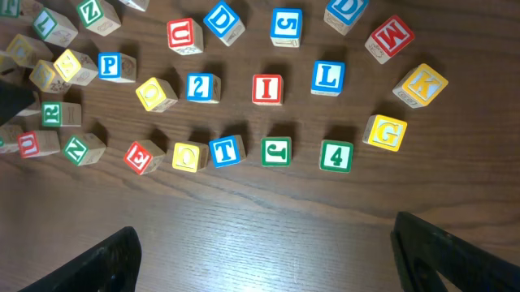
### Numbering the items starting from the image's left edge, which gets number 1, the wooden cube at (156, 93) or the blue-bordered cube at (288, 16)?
the wooden cube

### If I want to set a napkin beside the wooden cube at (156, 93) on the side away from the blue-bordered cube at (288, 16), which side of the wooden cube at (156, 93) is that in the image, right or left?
left

